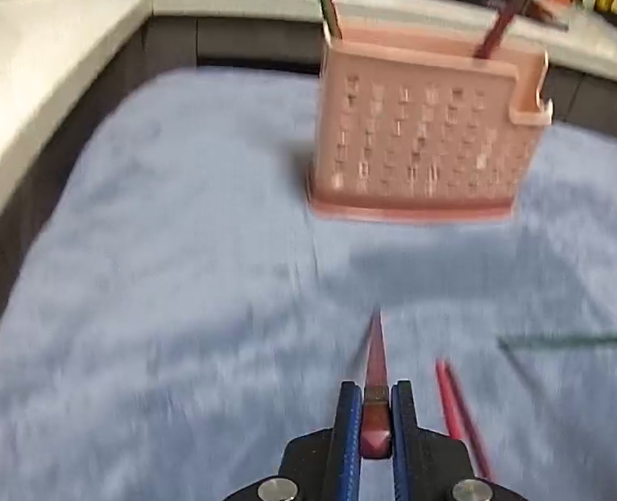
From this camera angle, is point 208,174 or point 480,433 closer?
point 480,433

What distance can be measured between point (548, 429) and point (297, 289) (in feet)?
0.626

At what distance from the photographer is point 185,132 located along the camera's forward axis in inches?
18.86

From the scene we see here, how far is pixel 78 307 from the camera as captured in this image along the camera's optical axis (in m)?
0.315

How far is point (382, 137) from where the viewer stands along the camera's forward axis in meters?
0.356

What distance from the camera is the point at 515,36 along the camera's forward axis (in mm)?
748

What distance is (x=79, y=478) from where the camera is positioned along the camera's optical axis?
8.83 inches

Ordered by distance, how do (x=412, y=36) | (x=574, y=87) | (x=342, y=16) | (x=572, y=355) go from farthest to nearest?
(x=574, y=87) → (x=342, y=16) → (x=412, y=36) → (x=572, y=355)

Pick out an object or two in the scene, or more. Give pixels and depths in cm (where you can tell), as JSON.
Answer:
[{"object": "holder", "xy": [424, 138], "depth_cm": 35.6}, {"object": "counter", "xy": [36, 50], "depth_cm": 50.6}, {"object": "cloth", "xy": [181, 306], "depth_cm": 32.1}, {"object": "dark red chopstick", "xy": [375, 388]}]

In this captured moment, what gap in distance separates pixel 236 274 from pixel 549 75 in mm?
766

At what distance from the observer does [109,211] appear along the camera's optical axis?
0.386 m

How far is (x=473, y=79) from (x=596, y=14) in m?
1.126

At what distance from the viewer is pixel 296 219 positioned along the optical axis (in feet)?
1.294

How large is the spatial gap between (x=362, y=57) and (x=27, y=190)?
1.105 ft

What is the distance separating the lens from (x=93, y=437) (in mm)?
244

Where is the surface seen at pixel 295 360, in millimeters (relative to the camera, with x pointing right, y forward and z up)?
(-9, 296, -67)

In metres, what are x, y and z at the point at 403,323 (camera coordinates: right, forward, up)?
(0.063, 0.324, -0.049)

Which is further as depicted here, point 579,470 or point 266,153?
point 266,153
